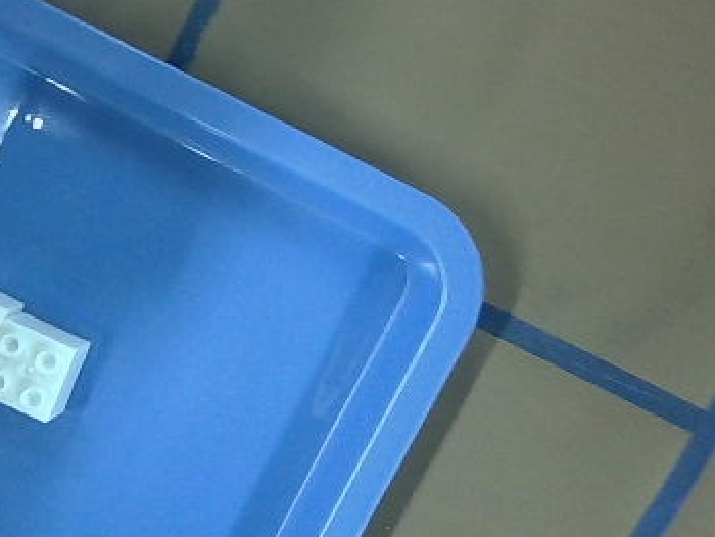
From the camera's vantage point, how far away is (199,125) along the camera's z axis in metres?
0.341

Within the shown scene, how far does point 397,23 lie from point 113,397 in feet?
0.609

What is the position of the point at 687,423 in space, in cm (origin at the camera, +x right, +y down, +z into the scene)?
(12.3, 5.9, 37.4)

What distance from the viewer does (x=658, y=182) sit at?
14.42 inches

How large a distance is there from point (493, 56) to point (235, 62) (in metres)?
0.098

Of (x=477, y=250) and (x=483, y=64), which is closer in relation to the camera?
(x=477, y=250)

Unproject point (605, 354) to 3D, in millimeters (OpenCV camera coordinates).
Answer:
(93, 33, 372)

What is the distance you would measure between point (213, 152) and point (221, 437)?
11.4 cm

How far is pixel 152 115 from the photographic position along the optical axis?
362mm

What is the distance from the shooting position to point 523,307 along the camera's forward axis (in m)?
0.372

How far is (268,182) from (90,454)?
0.134m

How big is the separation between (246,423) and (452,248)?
0.363 feet

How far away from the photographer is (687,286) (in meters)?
0.369

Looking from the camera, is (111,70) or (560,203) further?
(560,203)

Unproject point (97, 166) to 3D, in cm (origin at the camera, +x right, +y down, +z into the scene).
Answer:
(-10.4, -4.1, 37.2)

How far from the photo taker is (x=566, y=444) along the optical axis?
376 mm

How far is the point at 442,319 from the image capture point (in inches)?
13.48

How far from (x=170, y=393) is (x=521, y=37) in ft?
0.635

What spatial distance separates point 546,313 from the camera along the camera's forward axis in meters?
0.372

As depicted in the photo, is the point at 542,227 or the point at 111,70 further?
the point at 542,227

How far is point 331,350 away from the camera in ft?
1.229
